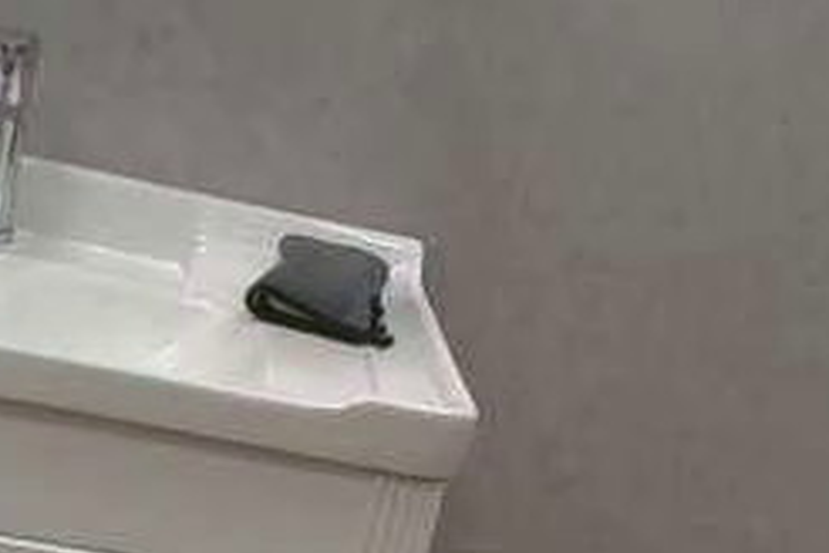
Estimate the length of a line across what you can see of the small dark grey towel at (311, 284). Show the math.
Physical size ~ 10.4 cm
Edges: (263, 273), (381, 302)
Size in pixels = sqrt((381 - 263)**2 + (302 - 273)**2) = 122 px
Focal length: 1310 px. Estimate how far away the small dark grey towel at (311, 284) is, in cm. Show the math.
Depth = focal length * physical size / size in pixels = 1310 * 10.4 / 122 = 111.7 cm
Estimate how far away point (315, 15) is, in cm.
121.8
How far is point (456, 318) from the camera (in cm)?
130.6
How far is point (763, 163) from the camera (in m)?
1.298
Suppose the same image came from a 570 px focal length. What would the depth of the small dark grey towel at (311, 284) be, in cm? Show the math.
Depth = focal length * physical size / size in pixels = 570 * 10.4 / 122 = 48.6 cm
